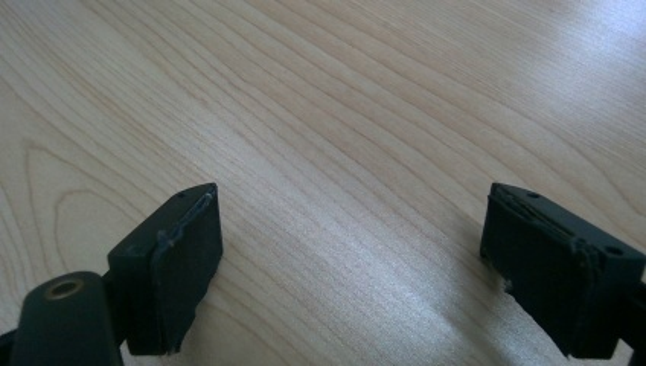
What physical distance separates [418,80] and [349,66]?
0.095 ft

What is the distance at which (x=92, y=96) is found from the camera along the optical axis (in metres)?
0.133

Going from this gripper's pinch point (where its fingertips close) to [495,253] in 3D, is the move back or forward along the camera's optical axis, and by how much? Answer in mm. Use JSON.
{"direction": "back", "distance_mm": 22}

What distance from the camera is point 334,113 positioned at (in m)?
0.128

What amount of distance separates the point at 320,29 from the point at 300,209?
9.0 centimetres

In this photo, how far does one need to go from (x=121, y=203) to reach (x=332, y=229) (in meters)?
0.071

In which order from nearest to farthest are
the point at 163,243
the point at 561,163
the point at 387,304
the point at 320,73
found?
1. the point at 163,243
2. the point at 387,304
3. the point at 561,163
4. the point at 320,73

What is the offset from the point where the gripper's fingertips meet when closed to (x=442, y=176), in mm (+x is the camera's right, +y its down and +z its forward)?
(33, -11, 2)

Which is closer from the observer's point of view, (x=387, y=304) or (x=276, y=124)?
(x=387, y=304)

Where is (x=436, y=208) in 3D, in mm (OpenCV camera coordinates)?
(38, 8, 108)

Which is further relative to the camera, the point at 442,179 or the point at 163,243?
the point at 442,179

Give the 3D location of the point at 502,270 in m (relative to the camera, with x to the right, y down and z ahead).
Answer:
(0.047, 0.022, 0.085)

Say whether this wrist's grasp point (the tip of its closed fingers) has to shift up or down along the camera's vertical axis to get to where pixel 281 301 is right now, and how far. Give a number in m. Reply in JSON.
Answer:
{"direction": "down", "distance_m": 0.025}

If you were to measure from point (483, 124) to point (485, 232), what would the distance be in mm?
50

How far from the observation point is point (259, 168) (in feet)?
0.382

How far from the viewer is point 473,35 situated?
5.85 inches

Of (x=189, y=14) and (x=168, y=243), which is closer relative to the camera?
(x=168, y=243)

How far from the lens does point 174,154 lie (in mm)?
119

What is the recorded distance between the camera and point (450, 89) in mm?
133

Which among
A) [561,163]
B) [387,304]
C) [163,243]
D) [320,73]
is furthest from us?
[320,73]

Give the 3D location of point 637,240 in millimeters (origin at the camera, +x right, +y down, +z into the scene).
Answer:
(99, 18, 103)

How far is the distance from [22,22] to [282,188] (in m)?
0.156

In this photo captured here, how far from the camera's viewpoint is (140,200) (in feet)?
0.363

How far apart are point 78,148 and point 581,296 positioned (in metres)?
0.153

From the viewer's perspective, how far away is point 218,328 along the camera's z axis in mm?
92

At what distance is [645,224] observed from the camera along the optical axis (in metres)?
0.105

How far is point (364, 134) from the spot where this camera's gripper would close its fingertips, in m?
0.029
